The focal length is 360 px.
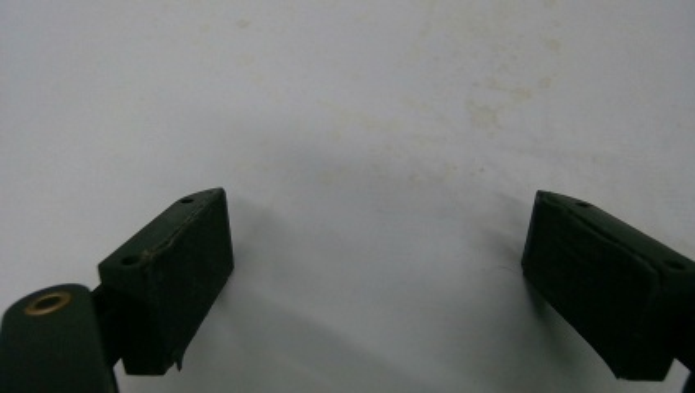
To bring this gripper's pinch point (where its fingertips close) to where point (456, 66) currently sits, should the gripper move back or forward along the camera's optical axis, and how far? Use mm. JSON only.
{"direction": "forward", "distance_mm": 28}

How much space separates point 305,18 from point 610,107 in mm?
124

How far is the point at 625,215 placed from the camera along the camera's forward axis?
0.373ft

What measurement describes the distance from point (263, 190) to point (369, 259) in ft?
0.14

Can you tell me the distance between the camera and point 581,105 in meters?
0.13

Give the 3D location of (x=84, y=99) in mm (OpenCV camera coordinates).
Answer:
(-98, -36, 132)

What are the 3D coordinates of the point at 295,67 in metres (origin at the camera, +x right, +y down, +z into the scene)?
(-0.020, -0.050, 0.139)

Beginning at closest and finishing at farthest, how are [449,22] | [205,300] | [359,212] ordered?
[205,300]
[359,212]
[449,22]

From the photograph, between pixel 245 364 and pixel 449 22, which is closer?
pixel 245 364

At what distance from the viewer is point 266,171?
4.71 inches

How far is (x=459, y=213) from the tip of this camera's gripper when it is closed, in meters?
0.03

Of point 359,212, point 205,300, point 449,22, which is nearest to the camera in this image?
point 205,300

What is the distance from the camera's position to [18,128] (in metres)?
0.13

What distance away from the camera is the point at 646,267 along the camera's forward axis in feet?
0.21

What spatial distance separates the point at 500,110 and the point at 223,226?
0.10 m

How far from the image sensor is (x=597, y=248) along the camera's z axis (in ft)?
0.24

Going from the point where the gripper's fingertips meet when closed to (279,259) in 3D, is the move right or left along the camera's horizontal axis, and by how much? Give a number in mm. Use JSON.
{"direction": "left", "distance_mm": 29}

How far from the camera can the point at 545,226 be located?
0.295ft

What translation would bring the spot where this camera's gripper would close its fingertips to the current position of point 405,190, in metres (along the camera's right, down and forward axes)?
(0.010, -0.008, 0.004)

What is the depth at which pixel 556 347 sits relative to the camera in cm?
9.8

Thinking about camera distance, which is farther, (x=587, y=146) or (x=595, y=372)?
(x=587, y=146)

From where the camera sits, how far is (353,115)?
0.424 feet

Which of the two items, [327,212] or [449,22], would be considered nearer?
[327,212]

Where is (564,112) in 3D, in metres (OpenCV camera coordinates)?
(0.081, -0.031, 0.131)

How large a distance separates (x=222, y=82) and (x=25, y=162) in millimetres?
71

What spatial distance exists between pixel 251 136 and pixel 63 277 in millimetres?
69

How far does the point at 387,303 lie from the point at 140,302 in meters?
0.06
